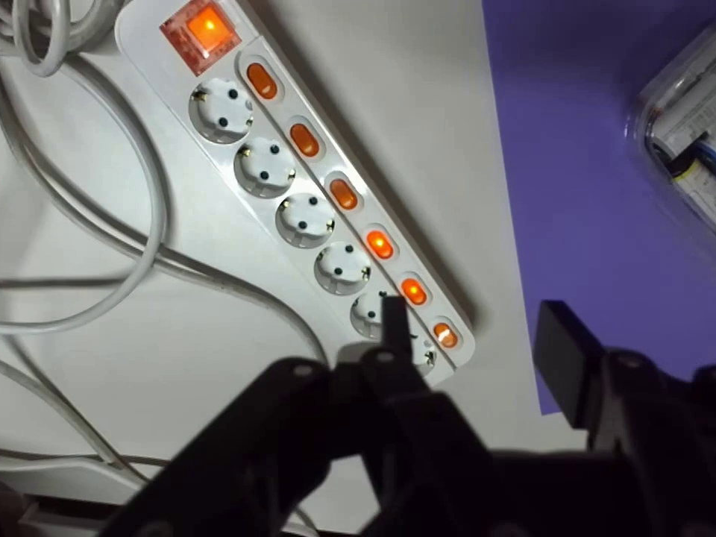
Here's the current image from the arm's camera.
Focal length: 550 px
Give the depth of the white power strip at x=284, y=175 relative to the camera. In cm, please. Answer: The camera is 36.8 cm from the white power strip at x=284, y=175.
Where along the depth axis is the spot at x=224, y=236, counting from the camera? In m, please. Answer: Close to 0.407 m.
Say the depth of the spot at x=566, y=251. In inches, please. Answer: Somewhere near 16.0 in.
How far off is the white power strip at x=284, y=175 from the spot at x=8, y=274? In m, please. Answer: Straight line: 0.232 m.
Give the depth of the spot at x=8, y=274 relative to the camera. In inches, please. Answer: The spot at x=8, y=274 sits about 16.7 in away.
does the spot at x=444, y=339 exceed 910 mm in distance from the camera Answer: no
